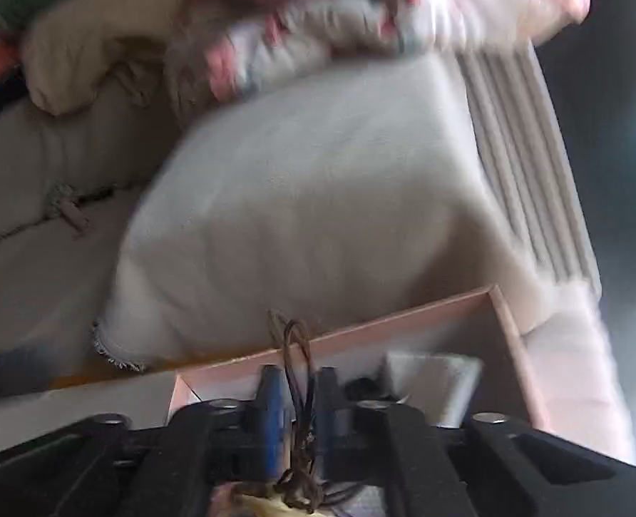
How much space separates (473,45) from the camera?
0.432 m

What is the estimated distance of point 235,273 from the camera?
36.8cm

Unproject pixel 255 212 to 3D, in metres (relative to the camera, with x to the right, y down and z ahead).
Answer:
(-0.040, -0.029, 0.340)

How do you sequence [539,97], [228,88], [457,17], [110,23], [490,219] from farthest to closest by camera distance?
1. [110,23]
2. [539,97]
3. [228,88]
4. [457,17]
5. [490,219]

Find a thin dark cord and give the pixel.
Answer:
[294,343]

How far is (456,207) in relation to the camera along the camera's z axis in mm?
297

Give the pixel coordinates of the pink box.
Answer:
[438, 325]

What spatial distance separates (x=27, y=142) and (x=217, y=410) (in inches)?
45.48

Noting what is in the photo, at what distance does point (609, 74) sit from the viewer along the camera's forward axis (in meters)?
0.759

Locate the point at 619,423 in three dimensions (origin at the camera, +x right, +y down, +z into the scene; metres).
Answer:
(0.165, 0.090, 0.247)

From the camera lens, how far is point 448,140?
0.304 metres

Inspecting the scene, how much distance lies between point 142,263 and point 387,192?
187 mm

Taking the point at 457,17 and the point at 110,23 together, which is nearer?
the point at 457,17

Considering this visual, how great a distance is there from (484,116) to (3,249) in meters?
1.039

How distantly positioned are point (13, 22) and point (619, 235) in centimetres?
131.7

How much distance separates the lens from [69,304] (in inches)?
29.04

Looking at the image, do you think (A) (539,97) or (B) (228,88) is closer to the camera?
(B) (228,88)

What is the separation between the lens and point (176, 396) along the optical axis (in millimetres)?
307

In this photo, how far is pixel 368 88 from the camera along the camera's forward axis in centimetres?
37.8
